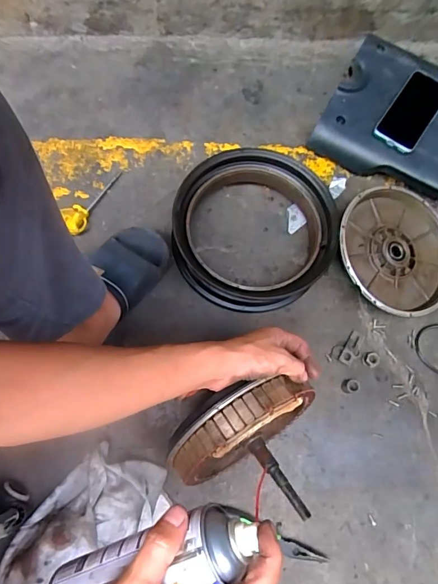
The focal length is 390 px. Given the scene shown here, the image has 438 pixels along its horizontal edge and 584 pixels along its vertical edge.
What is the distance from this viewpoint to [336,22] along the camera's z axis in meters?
0.800

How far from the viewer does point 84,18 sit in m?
0.768

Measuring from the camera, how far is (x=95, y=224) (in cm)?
69.0

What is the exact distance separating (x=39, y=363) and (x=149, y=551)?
165mm

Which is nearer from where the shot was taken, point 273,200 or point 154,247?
point 154,247

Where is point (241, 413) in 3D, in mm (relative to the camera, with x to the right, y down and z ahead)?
(24, 136, 428)

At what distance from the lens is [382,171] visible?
0.755 metres

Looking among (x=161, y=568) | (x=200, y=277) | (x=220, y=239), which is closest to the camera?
(x=161, y=568)

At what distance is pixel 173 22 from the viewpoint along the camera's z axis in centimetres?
78.3

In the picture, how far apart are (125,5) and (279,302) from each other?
1.963 feet

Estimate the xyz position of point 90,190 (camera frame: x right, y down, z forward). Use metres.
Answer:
(-0.234, -0.180, 0.711)

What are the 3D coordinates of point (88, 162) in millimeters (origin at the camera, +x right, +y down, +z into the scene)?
(-241, -234, 730)

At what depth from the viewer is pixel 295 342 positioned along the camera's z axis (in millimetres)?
491

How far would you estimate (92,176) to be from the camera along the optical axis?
720 mm

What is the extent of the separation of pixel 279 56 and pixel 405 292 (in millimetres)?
517

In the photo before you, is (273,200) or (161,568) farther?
(273,200)

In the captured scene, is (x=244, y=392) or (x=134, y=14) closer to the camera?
(x=244, y=392)

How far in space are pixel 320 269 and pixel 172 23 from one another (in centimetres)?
54.5

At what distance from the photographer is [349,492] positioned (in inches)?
23.96

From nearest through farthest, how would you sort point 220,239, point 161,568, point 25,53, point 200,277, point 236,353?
point 161,568
point 236,353
point 200,277
point 220,239
point 25,53

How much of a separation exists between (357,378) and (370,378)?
0.068ft

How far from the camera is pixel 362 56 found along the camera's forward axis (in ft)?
2.571

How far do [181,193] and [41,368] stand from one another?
41.8cm
